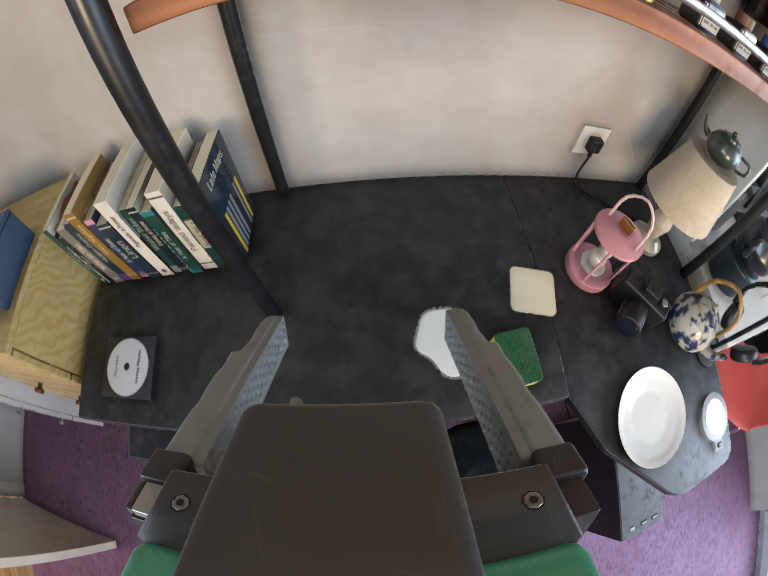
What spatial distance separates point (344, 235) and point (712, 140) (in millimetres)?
761

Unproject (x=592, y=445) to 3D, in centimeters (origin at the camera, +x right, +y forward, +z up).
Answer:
(66.4, 83.8, -50.2)

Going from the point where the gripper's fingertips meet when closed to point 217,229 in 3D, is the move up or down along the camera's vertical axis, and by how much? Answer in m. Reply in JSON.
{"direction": "up", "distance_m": 0.084}

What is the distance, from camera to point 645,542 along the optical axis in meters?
0.863

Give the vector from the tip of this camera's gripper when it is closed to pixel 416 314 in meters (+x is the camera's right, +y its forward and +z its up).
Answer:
(0.065, 0.403, -0.025)

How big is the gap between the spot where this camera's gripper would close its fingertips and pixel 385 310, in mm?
407

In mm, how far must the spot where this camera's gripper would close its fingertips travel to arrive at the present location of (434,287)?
438

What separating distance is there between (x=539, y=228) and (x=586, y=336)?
9.79 inches

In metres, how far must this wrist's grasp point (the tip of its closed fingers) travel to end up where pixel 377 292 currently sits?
0.421

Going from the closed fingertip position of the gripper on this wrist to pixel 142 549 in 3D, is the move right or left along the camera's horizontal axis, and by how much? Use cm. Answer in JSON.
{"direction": "left", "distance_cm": 3.3}

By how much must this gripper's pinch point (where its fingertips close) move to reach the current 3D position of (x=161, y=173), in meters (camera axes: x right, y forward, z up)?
(-0.187, 0.071, 0.121)

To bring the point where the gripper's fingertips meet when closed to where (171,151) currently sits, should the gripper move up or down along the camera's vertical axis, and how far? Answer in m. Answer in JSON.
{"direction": "up", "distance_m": 0.136}

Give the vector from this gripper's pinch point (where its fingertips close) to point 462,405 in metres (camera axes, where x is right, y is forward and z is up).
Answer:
(0.135, 0.334, -0.167)

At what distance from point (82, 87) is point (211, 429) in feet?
2.280

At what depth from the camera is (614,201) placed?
0.701 metres

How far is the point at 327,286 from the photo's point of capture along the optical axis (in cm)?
59.4

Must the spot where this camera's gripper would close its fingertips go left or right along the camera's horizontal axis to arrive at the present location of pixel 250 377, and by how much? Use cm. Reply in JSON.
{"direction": "left", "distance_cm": 3.9}

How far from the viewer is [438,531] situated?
0.027 metres

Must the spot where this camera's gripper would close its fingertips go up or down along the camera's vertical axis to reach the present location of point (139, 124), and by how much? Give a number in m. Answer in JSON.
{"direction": "up", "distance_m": 0.146}

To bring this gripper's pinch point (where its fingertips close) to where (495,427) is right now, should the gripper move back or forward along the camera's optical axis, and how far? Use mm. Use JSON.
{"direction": "back", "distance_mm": 77}
